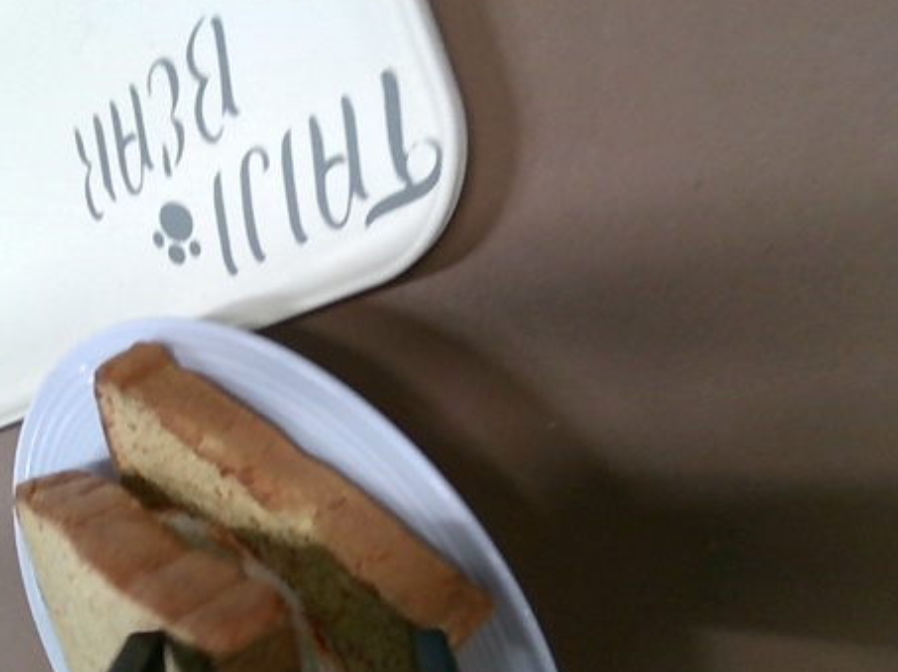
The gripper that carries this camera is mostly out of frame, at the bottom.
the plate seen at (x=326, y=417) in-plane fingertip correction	Right: 0.008 m, up: 0.049 m.
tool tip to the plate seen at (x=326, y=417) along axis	0.026 m.
